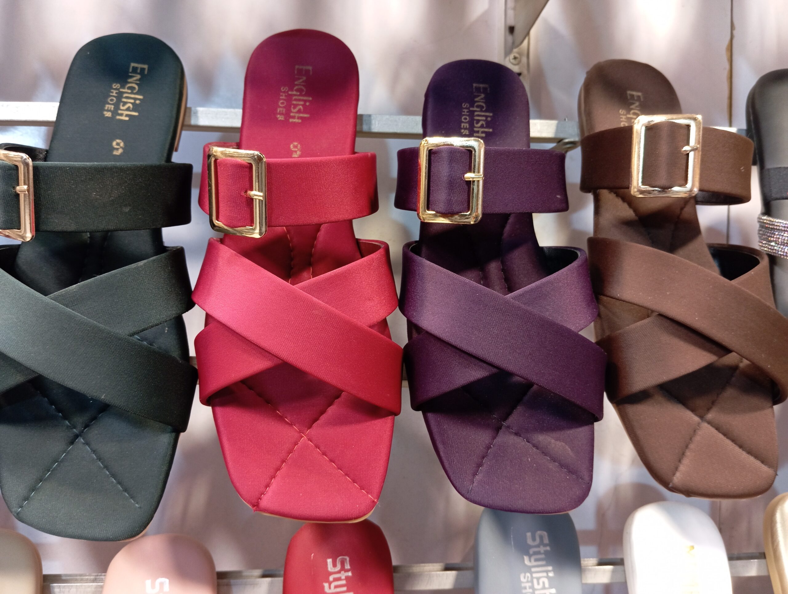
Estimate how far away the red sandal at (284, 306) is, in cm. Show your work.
Edges: (297, 30), (297, 518)
Real size: about 24.7 cm
Size in the image = 518 - 30 = 488 px
Focal length: about 640 px
Depth = focal length * real size / size in the image = 640 * 24.7 / 488 = 32.4 cm
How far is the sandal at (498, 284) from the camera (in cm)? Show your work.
Edges: (458, 61), (527, 512)
Real size: about 24.8 cm
Size in the image = sqrt((527 - 458)^2 + (512 - 61)^2) = 456 px
Depth = focal length * real size / size in the image = 640 * 24.8 / 456 = 34.8 cm
